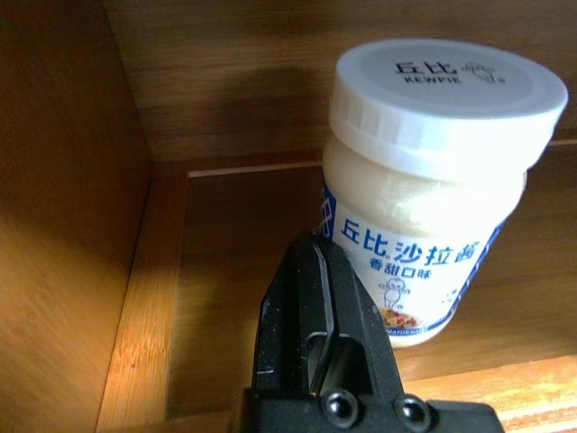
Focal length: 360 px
The distance from the camera to the surface at (267, 126) is 9 inches.
The vector from the surface at (445, 133) to the surface at (416, 368) has a length of 4 inches.
From the viewpoint of this photo, the surface at (445, 133) is 3 inches away.
Between the surface at (413, 341) and the surface at (32, 348), the one that comes first in depth is the surface at (32, 348).
The nearer to the camera, of the surface at (532, 279) and the surface at (450, 270), is the surface at (450, 270).
In the real scene, the surface at (32, 348) and the surface at (413, 341) are separated by 5 inches, point to point.
From where the picture was taken, the surface at (416, 368) is about 5 inches away.
